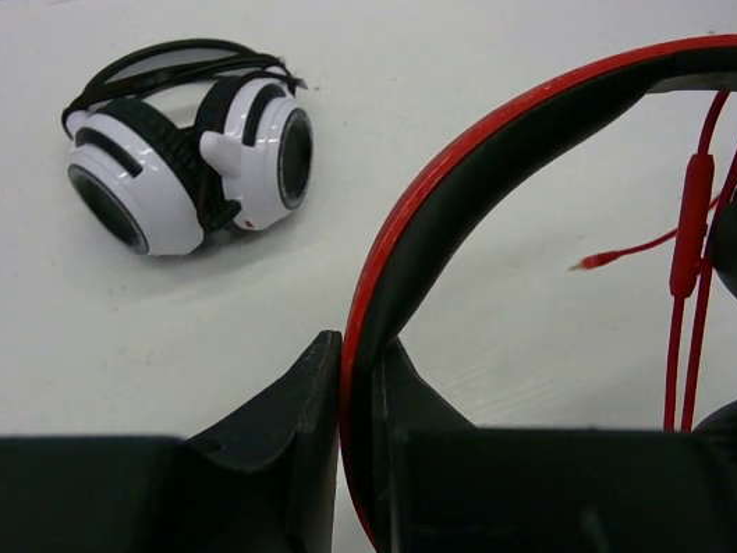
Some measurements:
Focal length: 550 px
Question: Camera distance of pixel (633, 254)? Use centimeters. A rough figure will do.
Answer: 40

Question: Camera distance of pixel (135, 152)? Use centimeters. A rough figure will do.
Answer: 30

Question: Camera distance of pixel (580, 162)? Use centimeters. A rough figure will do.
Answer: 45

